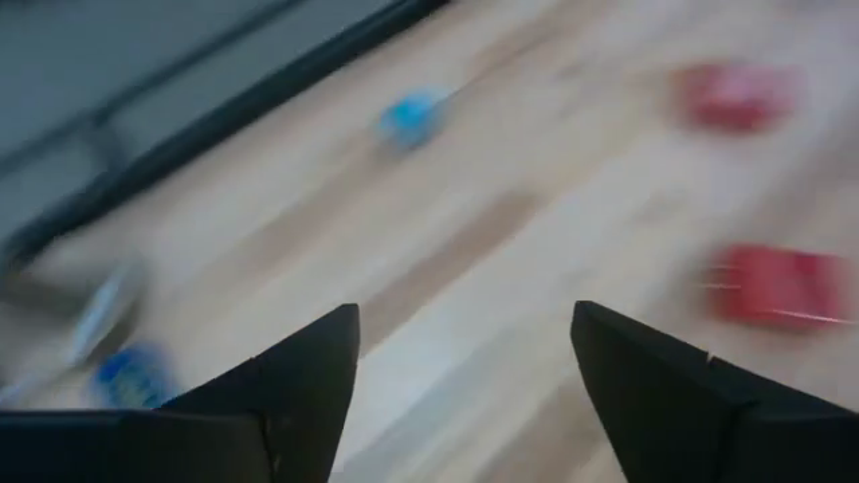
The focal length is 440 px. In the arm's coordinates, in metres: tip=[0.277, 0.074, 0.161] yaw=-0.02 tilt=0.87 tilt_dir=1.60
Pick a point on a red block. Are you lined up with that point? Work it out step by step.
Red block: at (776, 286)
Going straight down, the gripper lands at: (466, 422)
Gap right in the image: about 0.186 m
Gap up in the image: about 0.069 m
Image right, in the arm's axes = (cos(yaw), sin(yaw)) = (cos(-0.02), sin(-0.02)) = (1.000, -0.020)
Image up, in the arm's axes = (-sin(yaw), cos(yaw)) = (0.020, 1.000)
Move = gap right * image right + gap up * image up = 0.186 * (1.000, -0.020) + 0.069 * (0.020, 1.000) = (0.187, 0.065) m
Goal = tip + move = (0.277, 0.074) + (0.187, 0.065) = (0.464, 0.139) m
Distance to move = sqrt(0.187^2 + 0.065^2) = 0.198 m
Lined up (within 0.02 m)? 0.198 >= 0.02, so no
